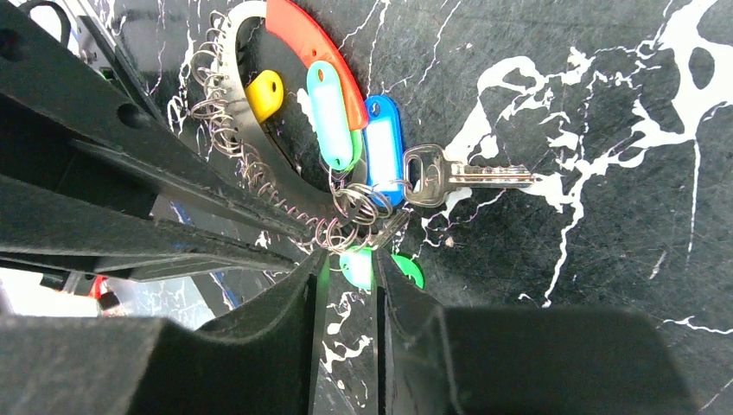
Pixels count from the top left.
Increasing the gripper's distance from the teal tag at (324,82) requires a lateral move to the right.
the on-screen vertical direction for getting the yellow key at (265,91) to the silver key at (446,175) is down
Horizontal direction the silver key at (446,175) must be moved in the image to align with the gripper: left.
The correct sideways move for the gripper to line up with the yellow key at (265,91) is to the left.
